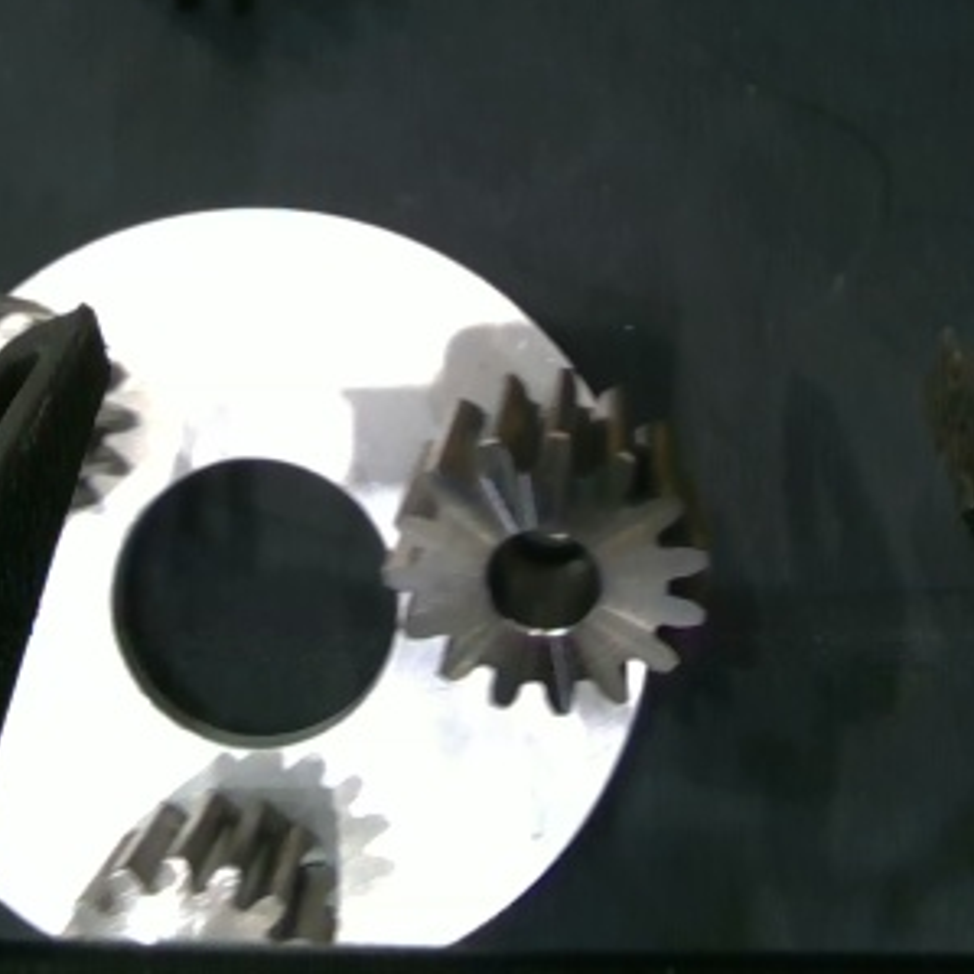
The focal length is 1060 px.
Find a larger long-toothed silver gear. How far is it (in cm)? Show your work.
Location: (532, 568)
Endpoints: (453, 417), (623, 699)
Size in pixels = √((623 − 453)² + (699 − 417)²) = 329 px
Physical size ≈ 4.5 cm
Distance = focal length × physical size ÷ size in pixels = 1060 × 4.5 ÷ 329 = 14.5 cm
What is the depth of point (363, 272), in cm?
18.5
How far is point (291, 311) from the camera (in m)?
0.185
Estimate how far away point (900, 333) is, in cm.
19.1
